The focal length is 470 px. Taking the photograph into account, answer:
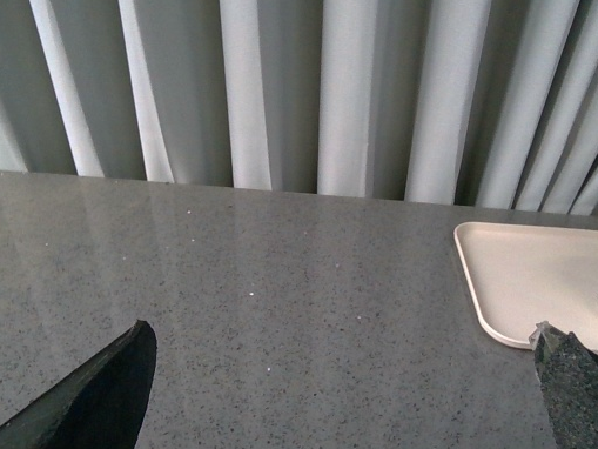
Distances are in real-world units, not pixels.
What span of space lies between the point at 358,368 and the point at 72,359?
0.253m

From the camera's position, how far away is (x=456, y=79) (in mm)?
585

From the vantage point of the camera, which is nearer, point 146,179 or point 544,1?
point 544,1

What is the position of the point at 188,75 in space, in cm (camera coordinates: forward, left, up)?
(64.5, 15.1, 20.2)

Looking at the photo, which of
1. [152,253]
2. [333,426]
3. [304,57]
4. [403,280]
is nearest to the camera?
[333,426]

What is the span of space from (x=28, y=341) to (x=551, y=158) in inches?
25.55

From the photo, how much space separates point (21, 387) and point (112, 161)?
428 millimetres

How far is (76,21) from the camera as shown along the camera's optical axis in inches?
24.04

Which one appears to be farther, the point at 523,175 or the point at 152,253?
the point at 523,175

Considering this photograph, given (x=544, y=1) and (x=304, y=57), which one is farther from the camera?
(x=304, y=57)

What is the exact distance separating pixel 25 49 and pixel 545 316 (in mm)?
758

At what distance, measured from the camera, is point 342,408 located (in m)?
0.367

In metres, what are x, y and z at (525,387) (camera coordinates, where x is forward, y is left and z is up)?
(0.389, -0.192, -0.137)

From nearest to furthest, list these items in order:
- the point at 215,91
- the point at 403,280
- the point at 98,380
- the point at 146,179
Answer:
the point at 98,380 < the point at 403,280 < the point at 215,91 < the point at 146,179

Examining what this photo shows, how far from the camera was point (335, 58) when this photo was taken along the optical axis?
59.3 centimetres

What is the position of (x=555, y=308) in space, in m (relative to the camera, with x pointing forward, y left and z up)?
(0.478, -0.265, -0.087)

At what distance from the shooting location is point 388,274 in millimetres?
529

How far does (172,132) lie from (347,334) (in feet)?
1.311

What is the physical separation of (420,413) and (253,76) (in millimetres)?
446

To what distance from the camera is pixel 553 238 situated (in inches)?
23.69

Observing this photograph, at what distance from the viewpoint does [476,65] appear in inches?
22.66

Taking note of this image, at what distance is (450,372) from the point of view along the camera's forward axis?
0.403 meters

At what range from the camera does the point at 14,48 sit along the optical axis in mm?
675
